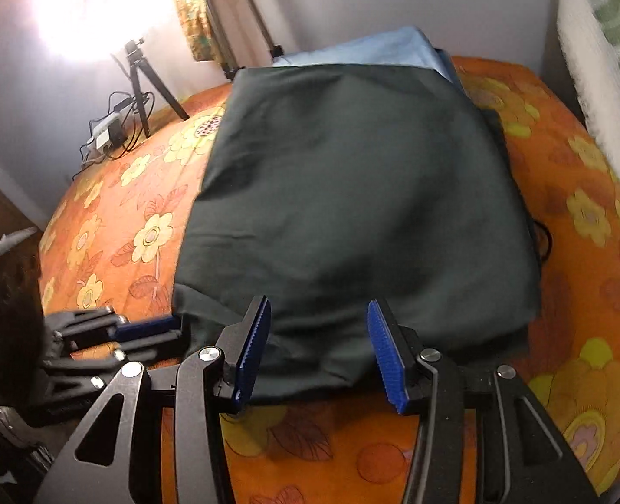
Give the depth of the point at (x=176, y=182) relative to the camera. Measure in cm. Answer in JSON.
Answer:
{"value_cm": 30.9}
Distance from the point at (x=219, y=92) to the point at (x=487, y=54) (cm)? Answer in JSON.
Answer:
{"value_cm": 54.6}
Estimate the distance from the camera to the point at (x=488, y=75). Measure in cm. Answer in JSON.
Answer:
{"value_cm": 29.2}
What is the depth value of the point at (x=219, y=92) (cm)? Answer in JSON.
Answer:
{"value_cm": 44.5}
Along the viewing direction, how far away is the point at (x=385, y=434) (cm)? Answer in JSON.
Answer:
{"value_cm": 13.0}
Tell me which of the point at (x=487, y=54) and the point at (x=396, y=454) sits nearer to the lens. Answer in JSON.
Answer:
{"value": "point at (x=396, y=454)"}
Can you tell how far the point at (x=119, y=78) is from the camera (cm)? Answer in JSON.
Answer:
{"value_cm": 40.6}
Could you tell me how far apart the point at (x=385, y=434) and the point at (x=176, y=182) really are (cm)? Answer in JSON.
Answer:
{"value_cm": 34.8}
